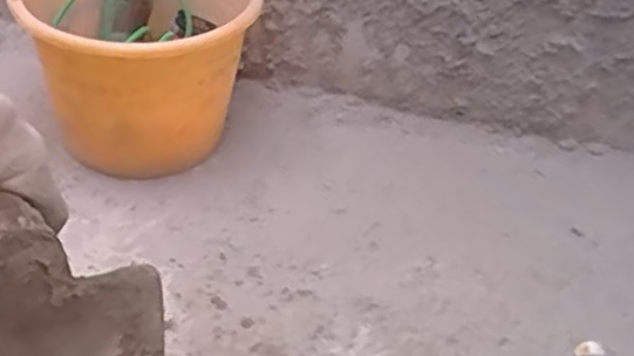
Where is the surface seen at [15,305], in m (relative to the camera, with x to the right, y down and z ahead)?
(-0.188, 0.080, 0.475)

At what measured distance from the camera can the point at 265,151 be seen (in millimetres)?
1013

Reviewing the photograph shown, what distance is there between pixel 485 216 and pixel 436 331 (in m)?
0.19

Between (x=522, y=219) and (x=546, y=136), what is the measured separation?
151 millimetres

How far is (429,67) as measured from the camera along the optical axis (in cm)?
99.8

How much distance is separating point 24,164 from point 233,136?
0.55 meters

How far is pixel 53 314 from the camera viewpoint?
0.50 meters

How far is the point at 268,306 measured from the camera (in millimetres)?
782

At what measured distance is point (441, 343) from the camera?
0.76 meters

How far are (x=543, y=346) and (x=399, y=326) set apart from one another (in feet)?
0.43

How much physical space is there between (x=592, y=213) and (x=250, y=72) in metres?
0.47

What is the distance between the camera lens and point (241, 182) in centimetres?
95.9

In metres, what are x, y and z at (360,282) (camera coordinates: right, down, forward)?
(0.042, 0.107, 0.815)

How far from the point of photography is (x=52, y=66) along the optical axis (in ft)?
2.79

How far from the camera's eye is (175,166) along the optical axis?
36.49 inches

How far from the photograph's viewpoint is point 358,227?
2.915 feet

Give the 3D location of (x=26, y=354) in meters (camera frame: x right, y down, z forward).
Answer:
(-0.194, 0.118, 0.508)

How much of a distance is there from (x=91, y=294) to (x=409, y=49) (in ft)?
1.98
